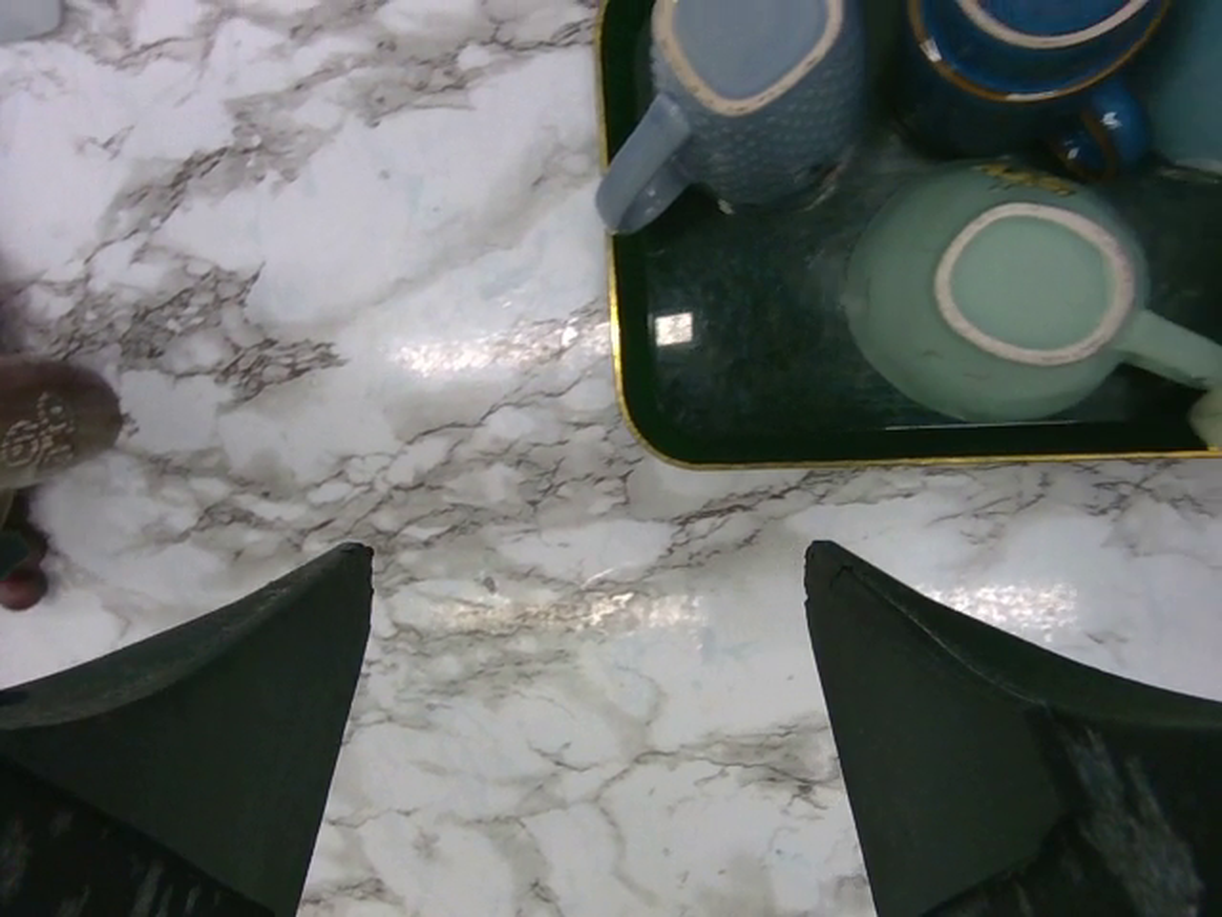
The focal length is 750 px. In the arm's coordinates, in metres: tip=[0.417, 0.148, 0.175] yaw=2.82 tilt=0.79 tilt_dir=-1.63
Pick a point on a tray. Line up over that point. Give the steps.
Tray: at (739, 367)
Where the gripper would land: (690, 475)
Offset right in the image ≈ 0.016 m
Offset up in the image ≈ 0.040 m
Image right, in the arm's axes = (cos(yaw), sin(yaw)) = (cos(2.82), sin(2.82)) = (-0.949, 0.316)
Image up, in the arm's axes = (-sin(yaw), cos(yaw)) = (-0.316, -0.949)
Move = offset right · image right + offset up · image up = 0.016 · (-0.949, 0.316) + 0.040 · (-0.316, -0.949) = (-0.028, -0.033) m
New position = tip + move = (0.417, 0.148) + (-0.028, -0.033) = (0.389, 0.115) m
Length of the move = √((-0.028)² + (-0.033)²) = 0.043 m
Lined up already (within 0.02 m)? 0.043 ≥ 0.02, so no
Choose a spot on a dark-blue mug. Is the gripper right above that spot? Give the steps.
Dark-blue mug: at (999, 75)
Where the gripper would land: (690, 475)
Offset right in the image ≈ 0.090 m
Offset up in the image ≈ 0.114 m
Image right, in the arm's axes = (cos(yaw), sin(yaw)) = (cos(2.82), sin(2.82)) = (-0.949, 0.316)
Image up, in the arm's axes = (-sin(yaw), cos(yaw)) = (-0.316, -0.949)
Move = offset right · image right + offset up · image up = 0.090 · (-0.949, 0.316) + 0.114 · (-0.316, -0.949) = (-0.121, -0.080) m
New position = tip + move = (0.417, 0.148) + (-0.121, -0.080) = (0.296, 0.068) m
Length of the move = √((-0.121)² + (-0.080)²) = 0.145 m
Lined up (within 0.02 m)? 0.145 ≥ 0.02, so no
